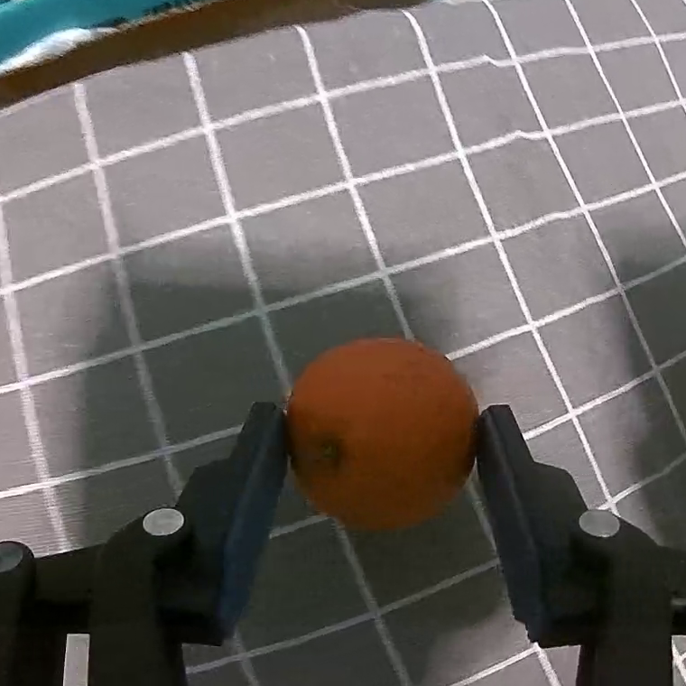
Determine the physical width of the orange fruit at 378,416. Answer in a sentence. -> It measures about 3.8 cm.
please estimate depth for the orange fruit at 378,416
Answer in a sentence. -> The camera is 10.8 cm from the orange fruit at 378,416.
